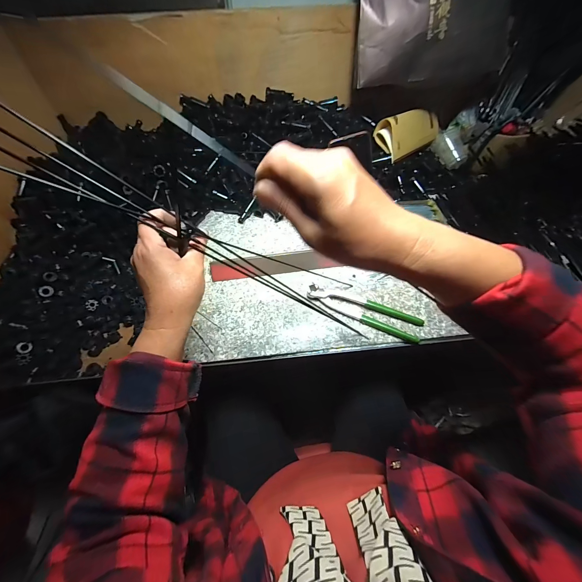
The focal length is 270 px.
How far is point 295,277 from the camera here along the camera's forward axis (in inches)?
20.65

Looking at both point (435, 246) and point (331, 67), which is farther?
point (331, 67)

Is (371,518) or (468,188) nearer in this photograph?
(371,518)

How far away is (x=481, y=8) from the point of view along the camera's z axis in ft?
1.560

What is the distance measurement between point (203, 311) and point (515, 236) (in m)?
0.591

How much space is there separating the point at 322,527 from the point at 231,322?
0.994ft

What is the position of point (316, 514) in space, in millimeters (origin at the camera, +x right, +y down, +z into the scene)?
(25, 224, 272)

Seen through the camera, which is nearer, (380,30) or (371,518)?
(371,518)

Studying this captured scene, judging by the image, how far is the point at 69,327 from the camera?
1.505ft

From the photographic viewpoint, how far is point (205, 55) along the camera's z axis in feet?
1.951

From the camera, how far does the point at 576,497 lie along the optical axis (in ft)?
0.598

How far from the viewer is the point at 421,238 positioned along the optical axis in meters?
0.192

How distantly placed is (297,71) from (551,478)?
79.1 cm

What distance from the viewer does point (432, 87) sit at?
0.608 metres

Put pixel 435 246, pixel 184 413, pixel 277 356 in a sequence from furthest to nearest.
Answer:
1. pixel 277 356
2. pixel 184 413
3. pixel 435 246

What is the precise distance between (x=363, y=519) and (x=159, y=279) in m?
0.302

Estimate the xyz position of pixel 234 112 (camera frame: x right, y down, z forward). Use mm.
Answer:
(-133, -416, 636)

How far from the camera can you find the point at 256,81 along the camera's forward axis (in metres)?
0.636

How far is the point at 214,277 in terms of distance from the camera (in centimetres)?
51.7

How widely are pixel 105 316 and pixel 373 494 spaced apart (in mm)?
491

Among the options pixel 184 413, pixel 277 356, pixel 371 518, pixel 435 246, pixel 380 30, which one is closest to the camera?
pixel 435 246

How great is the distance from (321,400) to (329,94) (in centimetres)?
74.0

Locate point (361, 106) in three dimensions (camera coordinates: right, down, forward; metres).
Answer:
(0.178, -0.462, 0.682)
